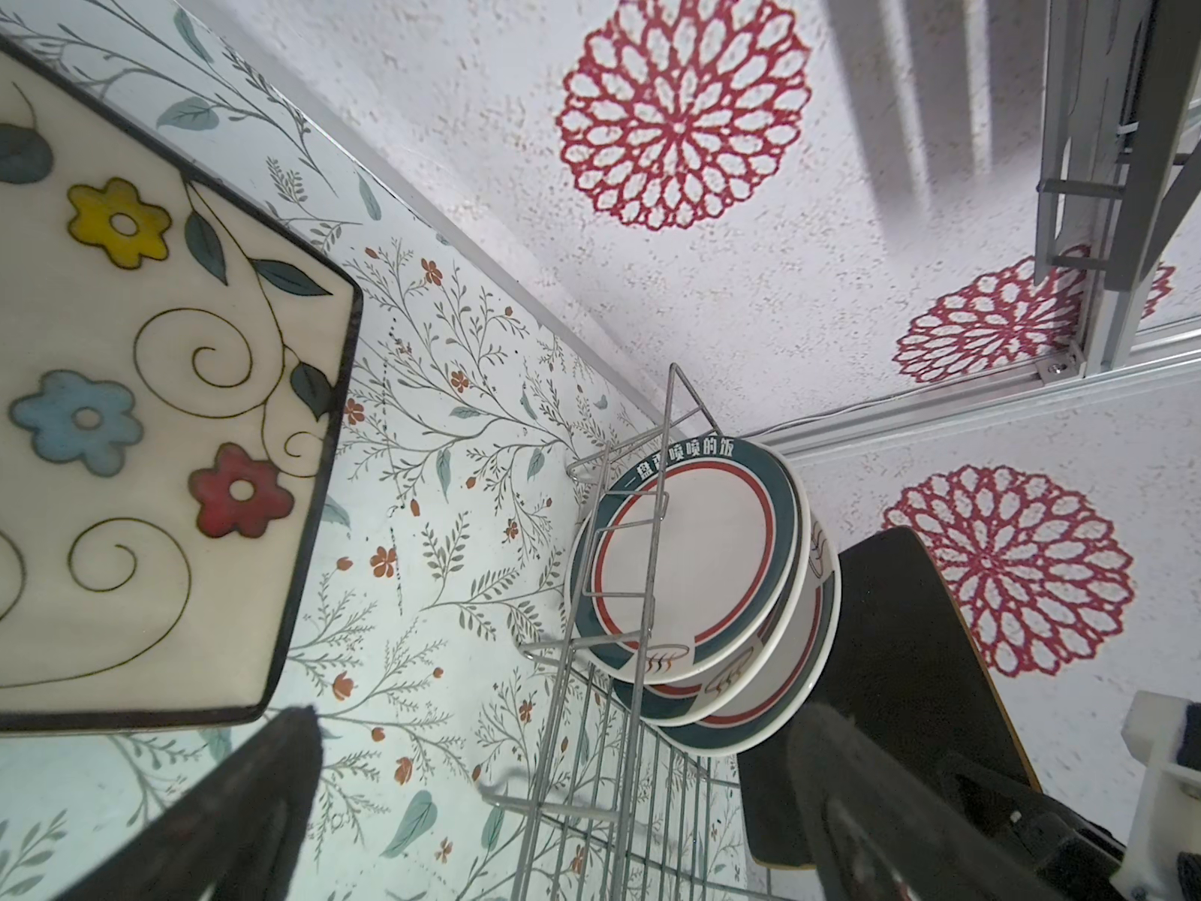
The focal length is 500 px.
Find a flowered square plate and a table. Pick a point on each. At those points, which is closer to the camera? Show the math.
Flowered square plate: pixel (74, 391), depth ≈ 18.6 cm
Table: pixel (425, 468), depth ≈ 31.8 cm
Compare the depths: 18.6 < 31.8
Answer: flowered square plate
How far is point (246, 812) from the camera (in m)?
0.072
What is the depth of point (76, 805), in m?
0.170
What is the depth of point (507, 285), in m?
0.446
